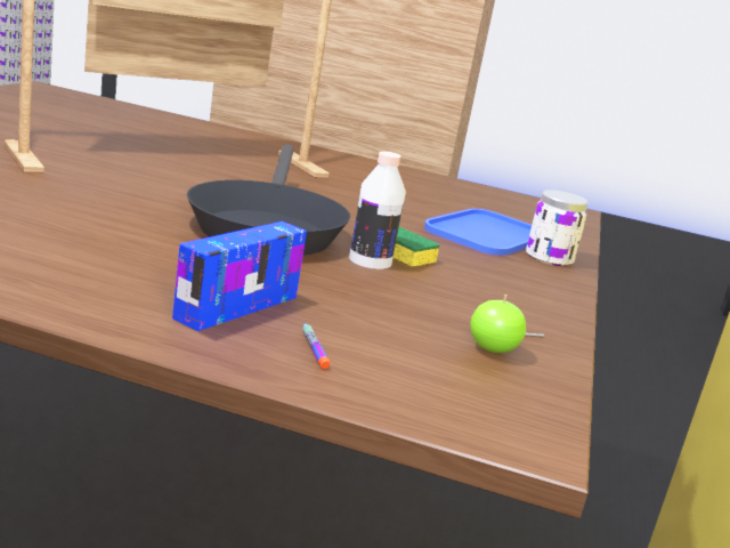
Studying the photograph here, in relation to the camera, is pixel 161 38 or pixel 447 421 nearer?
pixel 447 421

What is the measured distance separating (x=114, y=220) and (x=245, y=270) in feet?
1.122

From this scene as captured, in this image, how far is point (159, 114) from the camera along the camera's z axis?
1.906 metres

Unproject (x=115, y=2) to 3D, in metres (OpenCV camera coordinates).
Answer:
(-0.402, -0.437, 1.359)

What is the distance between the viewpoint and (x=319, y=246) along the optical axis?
1.190m

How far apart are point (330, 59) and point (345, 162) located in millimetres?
599

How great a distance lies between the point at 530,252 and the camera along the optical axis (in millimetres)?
1352

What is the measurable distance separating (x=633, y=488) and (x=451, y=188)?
116.2 centimetres

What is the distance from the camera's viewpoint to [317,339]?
35.75 inches

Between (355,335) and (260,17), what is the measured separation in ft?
2.529

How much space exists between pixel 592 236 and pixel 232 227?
0.729m

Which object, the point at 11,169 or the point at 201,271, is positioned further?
the point at 11,169

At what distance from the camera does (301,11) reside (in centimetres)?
224.7

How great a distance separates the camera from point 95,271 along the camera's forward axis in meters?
1.004

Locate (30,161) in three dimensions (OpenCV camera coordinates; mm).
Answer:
(-533, -179, 1342)

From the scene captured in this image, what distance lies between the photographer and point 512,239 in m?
1.433

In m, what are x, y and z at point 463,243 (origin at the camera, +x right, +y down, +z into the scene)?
(0.159, -0.049, 1.360)

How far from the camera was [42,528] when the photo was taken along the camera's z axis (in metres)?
1.800

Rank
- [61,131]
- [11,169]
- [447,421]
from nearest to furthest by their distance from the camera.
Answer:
[447,421] → [11,169] → [61,131]

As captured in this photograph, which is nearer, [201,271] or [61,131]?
[201,271]

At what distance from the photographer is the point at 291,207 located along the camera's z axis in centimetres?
133.5

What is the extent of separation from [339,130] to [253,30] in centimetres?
79.8

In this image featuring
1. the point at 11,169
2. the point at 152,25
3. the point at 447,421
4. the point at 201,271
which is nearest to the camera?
the point at 447,421
